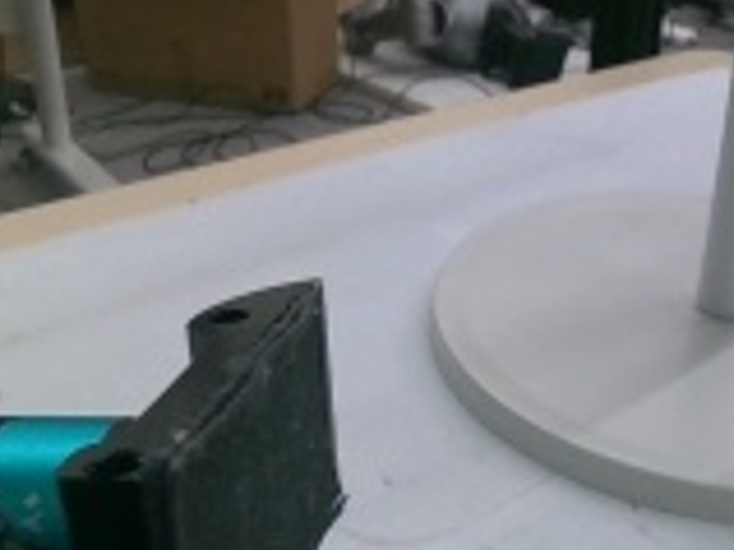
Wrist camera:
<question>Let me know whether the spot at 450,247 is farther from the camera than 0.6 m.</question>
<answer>Nope.</answer>
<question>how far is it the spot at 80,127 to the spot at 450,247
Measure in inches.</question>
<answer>Roughly 80.4 in.</answer>
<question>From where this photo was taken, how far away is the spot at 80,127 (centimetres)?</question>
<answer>Roughly 233.6 cm.</answer>
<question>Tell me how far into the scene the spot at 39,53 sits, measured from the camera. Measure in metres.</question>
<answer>Roughly 1.955 m.</answer>
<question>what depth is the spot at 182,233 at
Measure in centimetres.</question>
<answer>Roughly 43.1 cm.</answer>
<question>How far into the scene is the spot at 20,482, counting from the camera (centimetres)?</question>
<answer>Roughly 8.1 cm.</answer>
